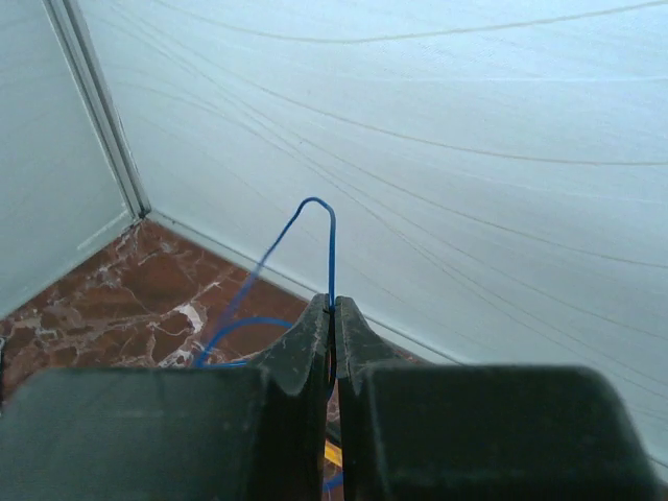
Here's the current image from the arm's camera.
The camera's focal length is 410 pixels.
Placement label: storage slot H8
Out of the point at <38, 200> and the point at <587, 217>, which is closer in? -> The point at <587, 217> is closer.
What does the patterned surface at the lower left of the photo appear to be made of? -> The surface appears to be made of marble or a marble-patterned material.
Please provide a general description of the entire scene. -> A dark two-fingered gripper is positioned at the bottom of the view, with a thin, curved, cable-like strand at its tips. Beyond it lies a veined surface enclosed by pale panels or sheeting, the larger of which shows long, faint creases. Part of a small yellow item is also visible beneath the gripper.
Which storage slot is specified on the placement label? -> The specified storage slot is H8.
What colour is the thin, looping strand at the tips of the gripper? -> The strand is blue.
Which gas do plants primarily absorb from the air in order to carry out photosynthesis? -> Plants primarily absorb carbon dioxide for photosynthesis.
Which one's further back, the point at <649, 383> or the back wall at <470, 125>? -> Probably the point at <649, 383>.
